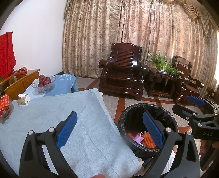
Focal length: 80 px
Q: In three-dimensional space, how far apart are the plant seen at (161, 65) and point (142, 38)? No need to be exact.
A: They're about 0.8 meters apart.
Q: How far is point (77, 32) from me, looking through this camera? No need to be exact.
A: Around 1.8 meters.
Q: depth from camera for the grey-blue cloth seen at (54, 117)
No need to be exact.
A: Roughly 0.4 meters from the viewpoint.
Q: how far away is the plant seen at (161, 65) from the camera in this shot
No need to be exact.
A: I'd say 1.4 meters.
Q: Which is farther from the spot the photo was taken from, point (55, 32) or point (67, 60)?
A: I think point (67, 60).
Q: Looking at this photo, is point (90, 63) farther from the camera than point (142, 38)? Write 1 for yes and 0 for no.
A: 1
